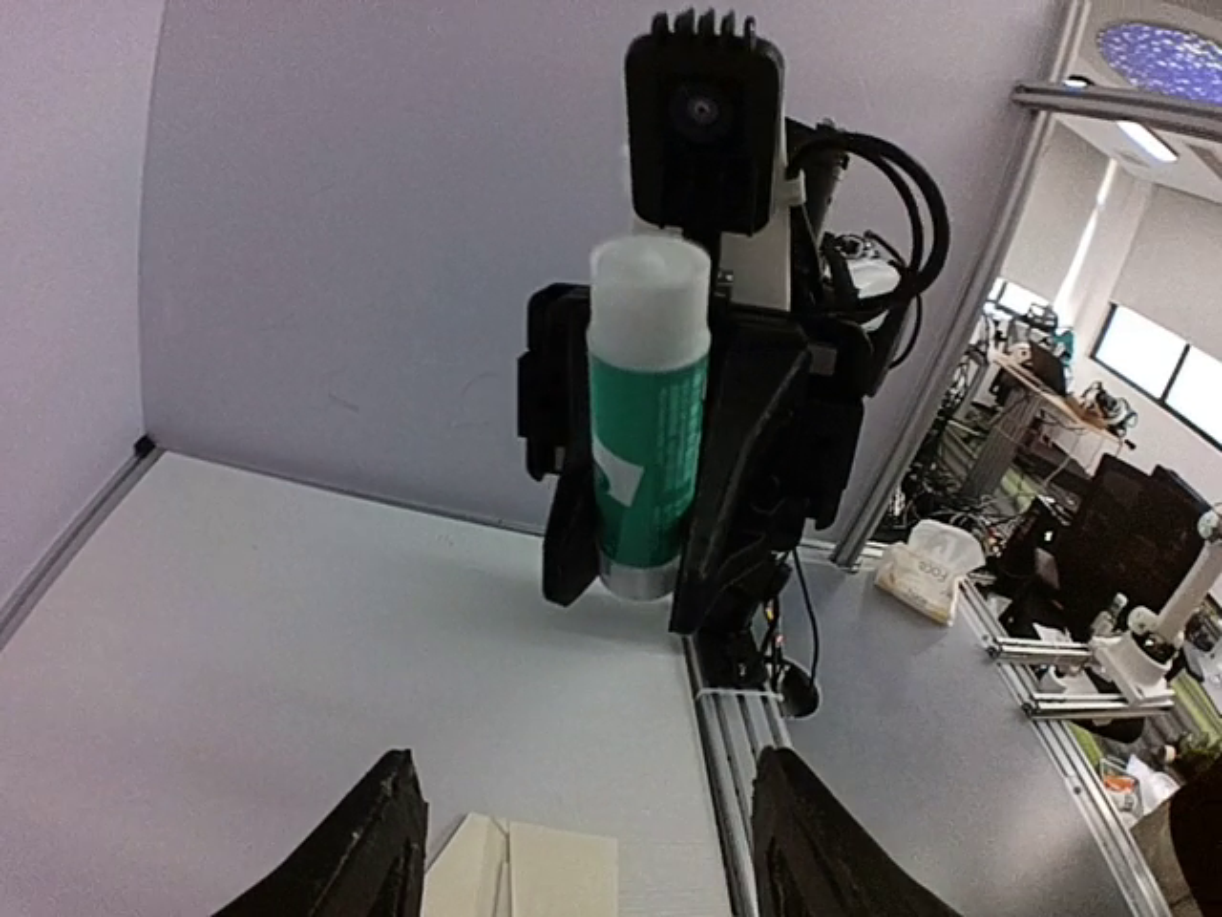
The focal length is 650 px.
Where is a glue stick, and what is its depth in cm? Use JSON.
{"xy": [646, 339], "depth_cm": 9.4}
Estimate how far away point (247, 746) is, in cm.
46.5
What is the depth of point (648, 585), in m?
0.127
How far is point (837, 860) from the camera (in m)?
0.061
